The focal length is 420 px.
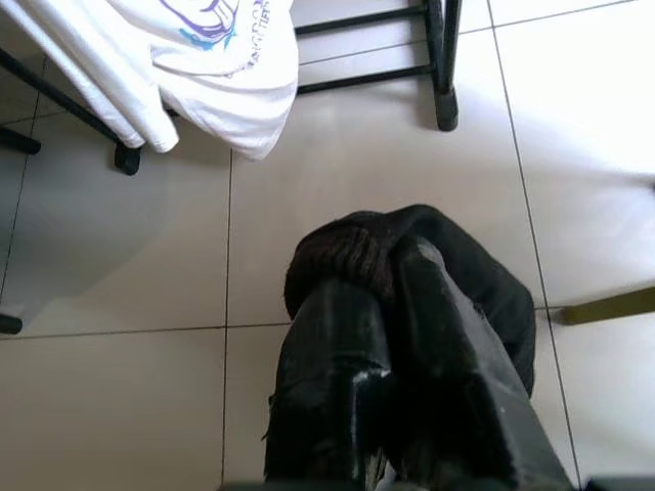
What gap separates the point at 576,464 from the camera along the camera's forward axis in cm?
54.5

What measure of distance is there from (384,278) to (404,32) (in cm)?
80.0

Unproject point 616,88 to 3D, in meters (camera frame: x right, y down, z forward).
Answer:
(0.452, -0.240, 0.633)

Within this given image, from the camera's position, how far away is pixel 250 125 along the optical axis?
1.643 ft

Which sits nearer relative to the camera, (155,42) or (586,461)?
(155,42)

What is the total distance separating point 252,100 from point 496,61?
1.482ft

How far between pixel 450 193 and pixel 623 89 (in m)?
0.307

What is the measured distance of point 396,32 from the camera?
0.756 meters

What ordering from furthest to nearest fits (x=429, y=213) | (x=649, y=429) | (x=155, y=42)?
(x=649, y=429)
(x=155, y=42)
(x=429, y=213)

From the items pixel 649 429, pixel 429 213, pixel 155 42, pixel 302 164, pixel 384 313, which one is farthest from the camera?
pixel 302 164

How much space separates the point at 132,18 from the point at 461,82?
0.537 meters

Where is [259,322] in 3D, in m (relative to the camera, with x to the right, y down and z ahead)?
(-0.112, 0.134, 0.692)

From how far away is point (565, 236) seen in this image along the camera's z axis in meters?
0.603

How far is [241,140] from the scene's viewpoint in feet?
1.689

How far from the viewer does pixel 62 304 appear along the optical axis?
0.812 meters

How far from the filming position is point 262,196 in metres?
0.745

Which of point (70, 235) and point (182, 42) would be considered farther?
point (70, 235)

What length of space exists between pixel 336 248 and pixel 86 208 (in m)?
0.925

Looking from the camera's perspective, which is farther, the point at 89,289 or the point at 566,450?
the point at 89,289

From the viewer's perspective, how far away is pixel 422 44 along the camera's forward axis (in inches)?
28.93

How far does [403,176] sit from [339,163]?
11.6 cm

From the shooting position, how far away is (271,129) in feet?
1.809

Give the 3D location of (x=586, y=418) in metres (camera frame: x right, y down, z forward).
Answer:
(0.354, 0.238, 0.554)
